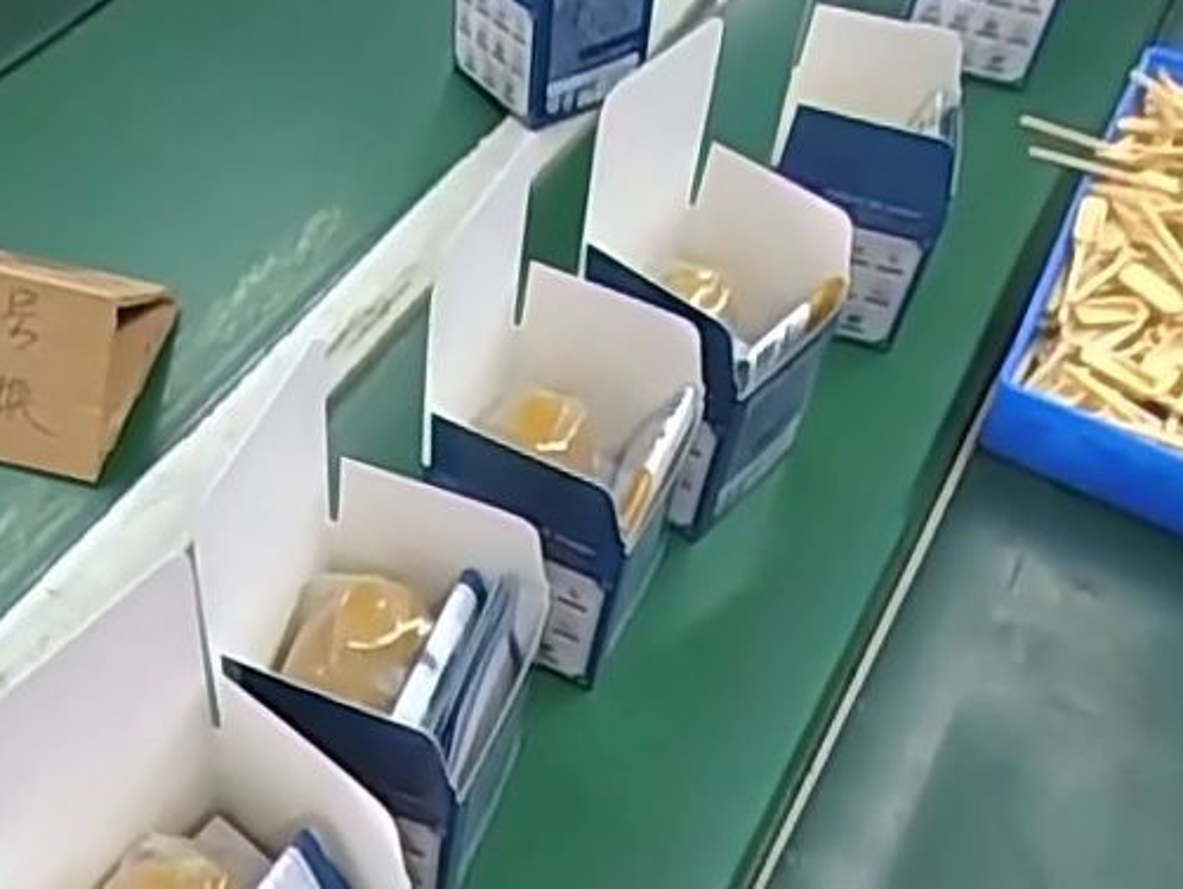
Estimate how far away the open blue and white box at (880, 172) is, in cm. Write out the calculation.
Edges: (897, 18), (834, 335)
Actual span ≈ 15.3 cm
Apparent span = √((897 − 834)² + (335 − 18)²) = 323 px
Focal length ≈ 1410 px
Depth = focal length × actual span ÷ apparent span = 1410 × 15.3 ÷ 323 = 66.8 cm
